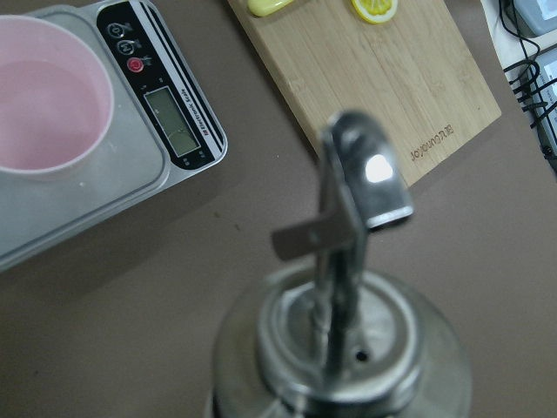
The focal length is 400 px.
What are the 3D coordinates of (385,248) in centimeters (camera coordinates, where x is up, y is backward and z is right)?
(-4.1, -40.8, 10.7)

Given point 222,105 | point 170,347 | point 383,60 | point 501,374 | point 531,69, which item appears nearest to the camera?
point 170,347

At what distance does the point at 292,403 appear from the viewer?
5.64 inches

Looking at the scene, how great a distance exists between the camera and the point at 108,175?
10.92 inches

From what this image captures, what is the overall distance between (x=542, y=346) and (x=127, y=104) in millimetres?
528

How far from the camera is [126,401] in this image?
0.301m

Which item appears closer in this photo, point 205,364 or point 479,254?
point 205,364

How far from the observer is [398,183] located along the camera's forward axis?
11.4 centimetres

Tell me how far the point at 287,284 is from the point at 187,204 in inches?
7.48

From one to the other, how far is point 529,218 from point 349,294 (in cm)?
45.6

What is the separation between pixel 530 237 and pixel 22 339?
0.538 metres

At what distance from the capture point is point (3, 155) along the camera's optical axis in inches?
9.25

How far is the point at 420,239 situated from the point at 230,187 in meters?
0.214

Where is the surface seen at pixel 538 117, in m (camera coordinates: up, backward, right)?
(0.143, -0.634, 0.409)

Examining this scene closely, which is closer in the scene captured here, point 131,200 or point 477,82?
point 131,200

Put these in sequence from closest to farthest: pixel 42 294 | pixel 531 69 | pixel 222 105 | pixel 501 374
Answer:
pixel 42 294 → pixel 222 105 → pixel 501 374 → pixel 531 69

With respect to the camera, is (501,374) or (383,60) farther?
(501,374)

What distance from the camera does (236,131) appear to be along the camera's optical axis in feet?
1.177

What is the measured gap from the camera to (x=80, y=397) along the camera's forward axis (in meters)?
0.289

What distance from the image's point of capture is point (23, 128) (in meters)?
0.246

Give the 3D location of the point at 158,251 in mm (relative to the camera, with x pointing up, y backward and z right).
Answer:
(-35, -322, -97)

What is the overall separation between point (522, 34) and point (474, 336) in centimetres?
52.4

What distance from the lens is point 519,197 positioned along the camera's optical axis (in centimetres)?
49.5
